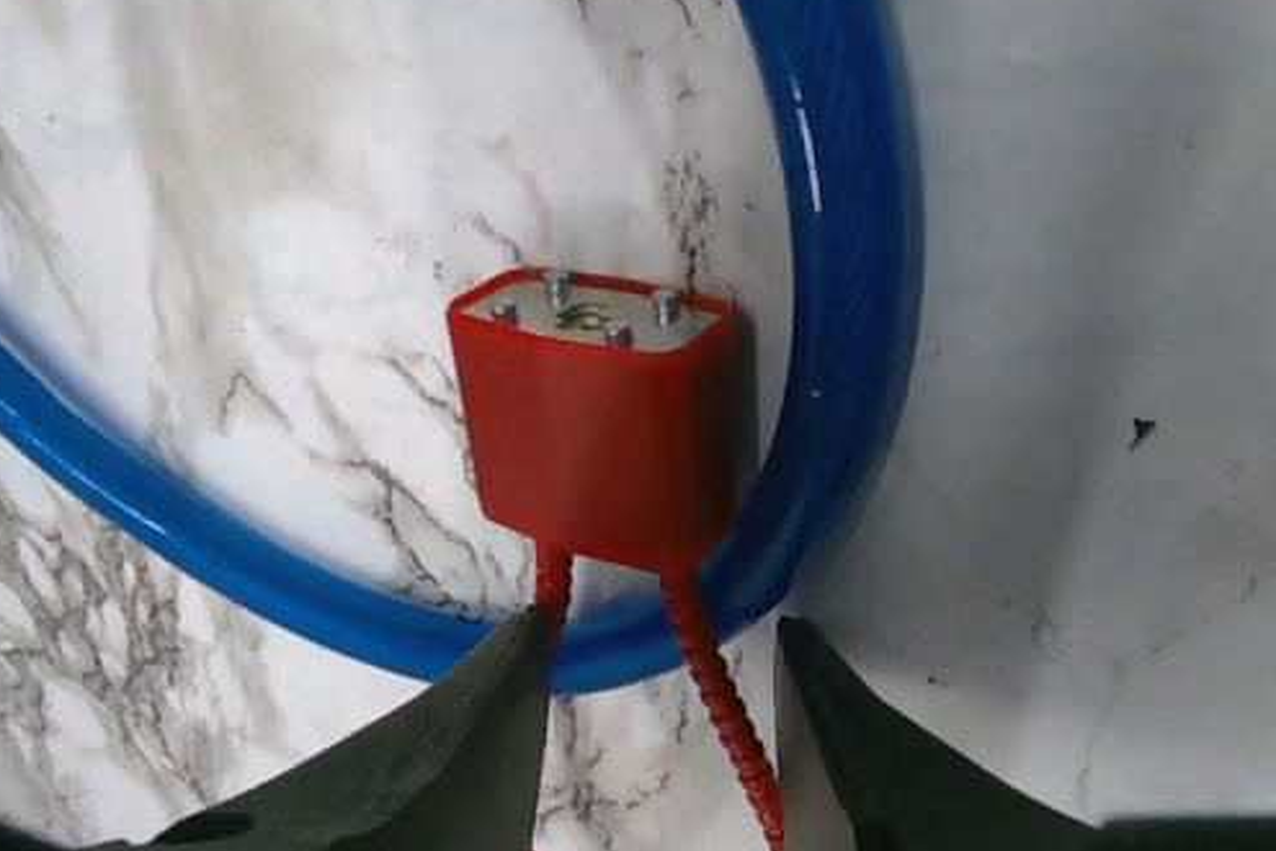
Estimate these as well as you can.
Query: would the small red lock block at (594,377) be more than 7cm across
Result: Nope.
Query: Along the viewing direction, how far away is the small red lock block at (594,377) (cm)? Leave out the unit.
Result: 11.3
